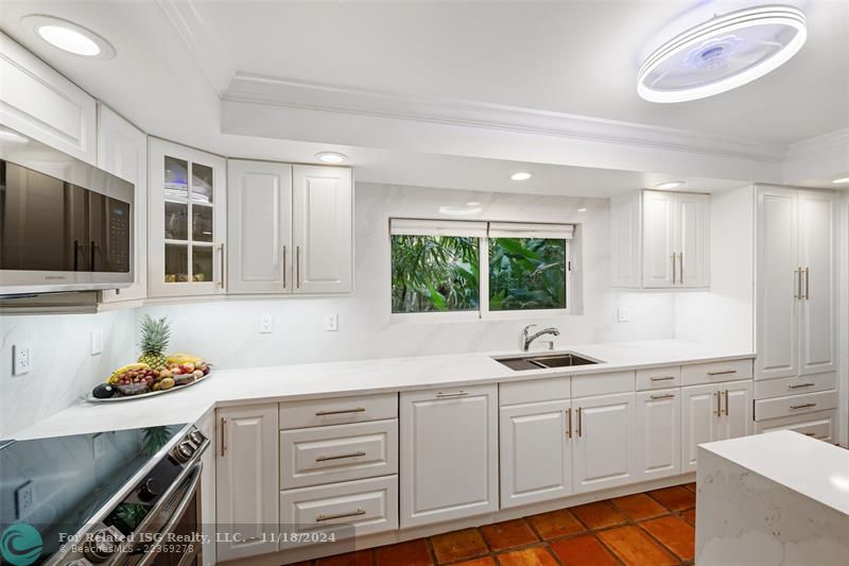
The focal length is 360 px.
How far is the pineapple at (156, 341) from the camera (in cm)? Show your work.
Edge pixels: (156, 317), (152, 367)
Physical size: about 27.2 cm
Size in pixels = sqrt((156 - 152)^2 + (367 - 317)^2) = 50 px
Depth = focal length * physical size / size in pixels = 360 * 27.2 / 50 = 195.8 cm
